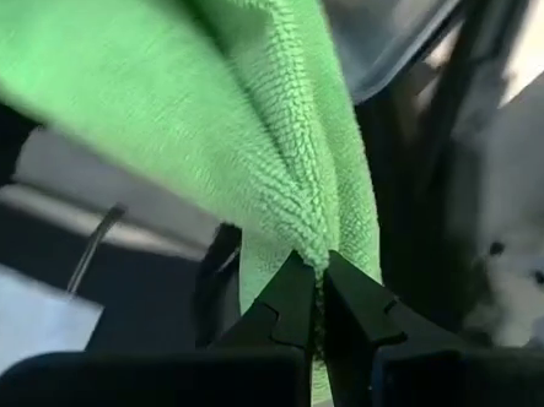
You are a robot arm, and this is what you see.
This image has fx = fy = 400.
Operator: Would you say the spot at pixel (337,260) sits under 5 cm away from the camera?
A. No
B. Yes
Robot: A
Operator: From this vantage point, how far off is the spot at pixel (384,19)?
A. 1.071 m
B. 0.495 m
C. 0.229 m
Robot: C
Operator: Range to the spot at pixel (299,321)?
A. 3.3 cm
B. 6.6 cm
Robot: B
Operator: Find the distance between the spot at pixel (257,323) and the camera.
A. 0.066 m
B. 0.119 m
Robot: A
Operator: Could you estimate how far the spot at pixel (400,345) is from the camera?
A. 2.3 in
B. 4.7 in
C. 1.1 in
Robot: A
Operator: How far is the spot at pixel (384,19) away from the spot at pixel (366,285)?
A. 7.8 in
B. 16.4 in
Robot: A
